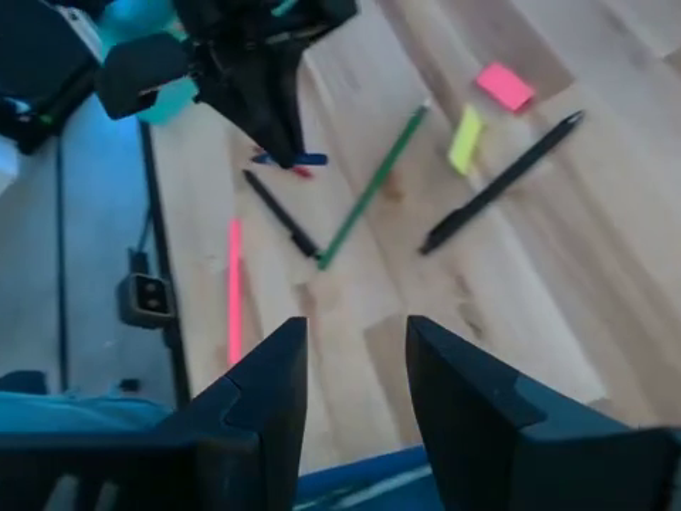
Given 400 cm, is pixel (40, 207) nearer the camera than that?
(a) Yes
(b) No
a
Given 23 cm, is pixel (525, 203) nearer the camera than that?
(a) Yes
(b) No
b
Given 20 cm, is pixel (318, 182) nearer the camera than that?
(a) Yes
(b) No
b
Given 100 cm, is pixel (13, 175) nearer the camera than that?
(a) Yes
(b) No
b
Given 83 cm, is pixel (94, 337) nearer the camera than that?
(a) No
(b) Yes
a
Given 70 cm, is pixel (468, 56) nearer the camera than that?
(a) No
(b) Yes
b
